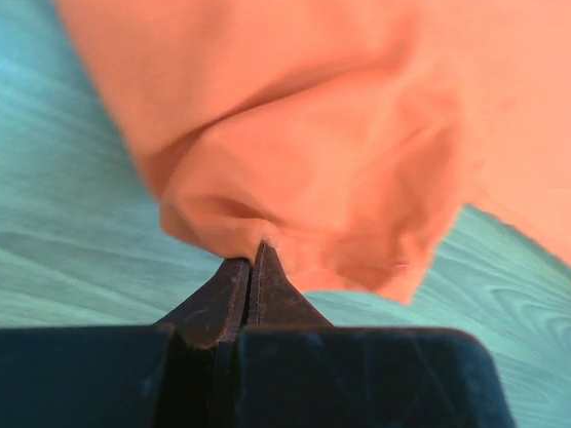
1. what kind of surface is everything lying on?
a blue-green surface with a wood grain look
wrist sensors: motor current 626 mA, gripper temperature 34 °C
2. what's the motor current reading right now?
626 mA
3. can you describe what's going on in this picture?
a dark gripper at the bottom of the view has its tips together at the edge of a piece of orange fabric, which looks bunched up there. the fabric is creased and spreads up to the top and right of the photo. under it is a teal surface with a wood grain pattern.
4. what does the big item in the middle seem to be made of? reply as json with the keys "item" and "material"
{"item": "orange cloth", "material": "fabric"}
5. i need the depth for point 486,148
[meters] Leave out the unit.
0.204
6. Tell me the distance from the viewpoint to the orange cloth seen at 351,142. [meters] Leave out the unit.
0.171
